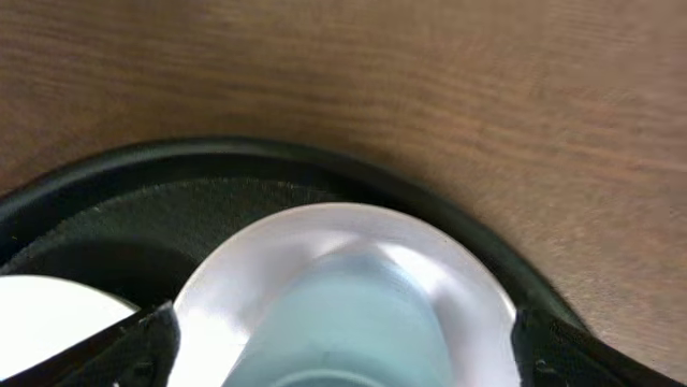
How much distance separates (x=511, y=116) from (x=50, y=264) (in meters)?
0.239

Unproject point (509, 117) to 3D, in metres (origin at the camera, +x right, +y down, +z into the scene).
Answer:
(0.082, -0.036, 0.168)

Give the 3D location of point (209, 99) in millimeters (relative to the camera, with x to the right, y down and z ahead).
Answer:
(-68, -48, 180)

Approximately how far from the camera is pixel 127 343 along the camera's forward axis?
7.3 centimetres

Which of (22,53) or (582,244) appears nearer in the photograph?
(582,244)

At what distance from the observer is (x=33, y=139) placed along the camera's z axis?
0.184 m

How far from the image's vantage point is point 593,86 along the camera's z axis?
0.547 ft

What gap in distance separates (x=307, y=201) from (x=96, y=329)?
11.0 cm

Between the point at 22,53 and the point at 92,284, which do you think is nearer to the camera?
the point at 92,284

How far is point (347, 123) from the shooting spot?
17.4 centimetres

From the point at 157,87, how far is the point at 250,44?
2.14 inches

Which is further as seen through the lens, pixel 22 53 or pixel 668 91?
pixel 22 53

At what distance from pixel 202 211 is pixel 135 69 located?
88mm

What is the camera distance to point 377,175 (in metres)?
0.165

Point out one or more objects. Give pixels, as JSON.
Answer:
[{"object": "bowl", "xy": [440, 253]}]

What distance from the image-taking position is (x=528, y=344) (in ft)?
0.285

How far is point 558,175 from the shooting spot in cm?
16.4

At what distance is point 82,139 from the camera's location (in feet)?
0.599
